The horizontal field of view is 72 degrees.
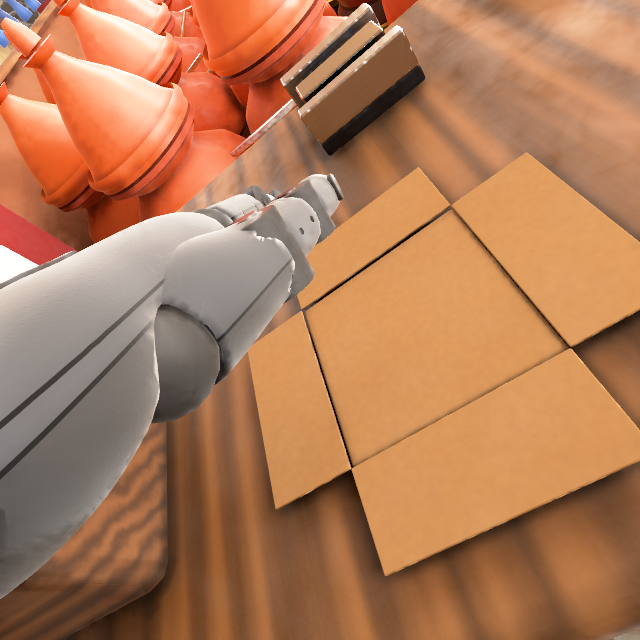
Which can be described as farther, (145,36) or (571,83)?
(145,36)

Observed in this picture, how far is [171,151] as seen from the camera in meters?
1.345

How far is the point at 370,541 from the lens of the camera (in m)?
0.251

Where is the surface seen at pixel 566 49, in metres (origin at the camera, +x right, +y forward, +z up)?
(0.193, 0.345, 0.212)

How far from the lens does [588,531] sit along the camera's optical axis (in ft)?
0.647

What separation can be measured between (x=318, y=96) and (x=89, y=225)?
1761 mm

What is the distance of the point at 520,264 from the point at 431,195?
10.1 centimetres

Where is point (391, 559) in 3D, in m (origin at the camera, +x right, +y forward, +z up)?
(0.037, 0.228, -0.124)

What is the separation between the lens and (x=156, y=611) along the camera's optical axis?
1.032 feet

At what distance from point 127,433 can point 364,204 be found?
35.7cm

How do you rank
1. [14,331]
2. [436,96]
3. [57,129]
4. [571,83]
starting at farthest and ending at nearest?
1. [57,129]
2. [436,96]
3. [571,83]
4. [14,331]

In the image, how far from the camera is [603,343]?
230mm

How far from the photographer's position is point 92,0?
2210 millimetres

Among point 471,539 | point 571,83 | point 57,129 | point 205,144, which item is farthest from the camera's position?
point 57,129

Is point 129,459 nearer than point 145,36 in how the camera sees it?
Yes

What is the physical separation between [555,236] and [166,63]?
2.006 m

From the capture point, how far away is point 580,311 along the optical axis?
0.233m

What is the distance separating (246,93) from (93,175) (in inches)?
31.56

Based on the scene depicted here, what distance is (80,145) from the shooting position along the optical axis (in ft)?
4.385

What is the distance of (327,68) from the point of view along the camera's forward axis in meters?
0.445

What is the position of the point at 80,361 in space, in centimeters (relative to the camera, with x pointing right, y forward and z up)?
(-3.5, 6.4, -0.6)

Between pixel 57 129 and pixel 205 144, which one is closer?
pixel 205 144

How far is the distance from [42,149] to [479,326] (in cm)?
183.6
